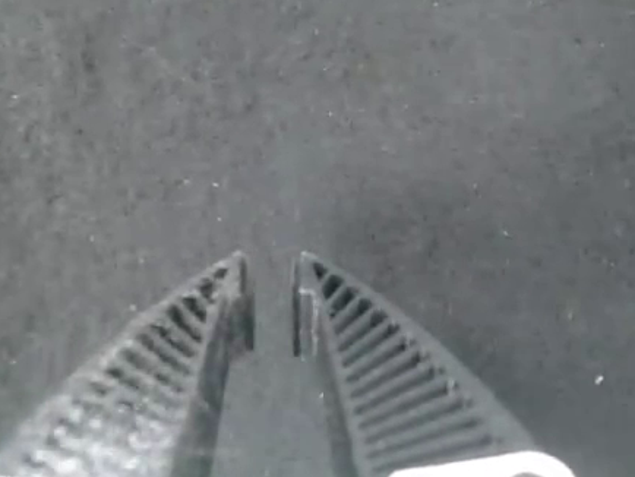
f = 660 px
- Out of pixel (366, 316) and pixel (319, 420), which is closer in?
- pixel (366, 316)
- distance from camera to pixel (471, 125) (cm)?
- around 16.3 cm
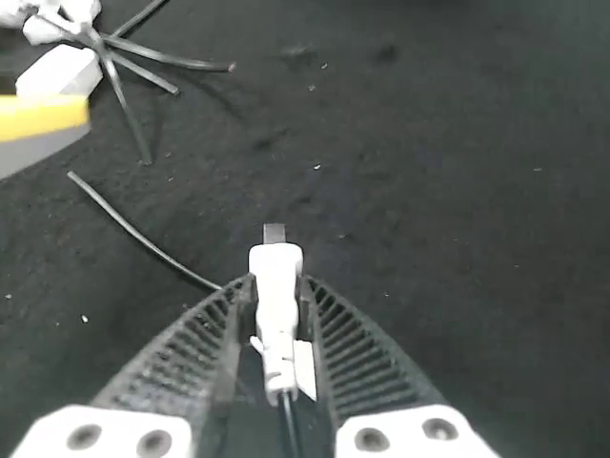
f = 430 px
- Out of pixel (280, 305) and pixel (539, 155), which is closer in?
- pixel (280, 305)
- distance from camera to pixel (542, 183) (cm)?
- around 23.2 cm
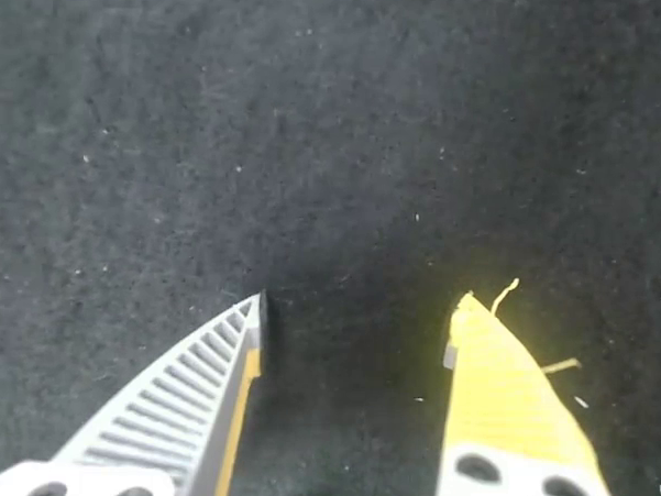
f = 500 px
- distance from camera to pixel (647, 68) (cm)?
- around 11.3 cm
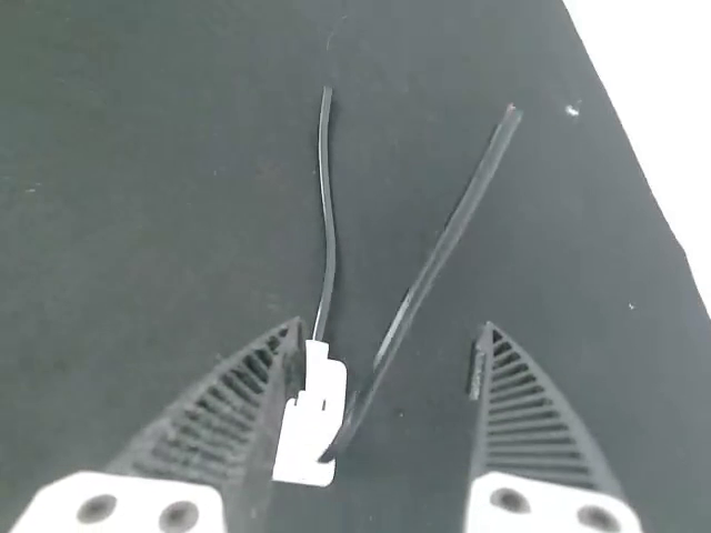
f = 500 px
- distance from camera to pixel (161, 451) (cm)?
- around 8.5 cm
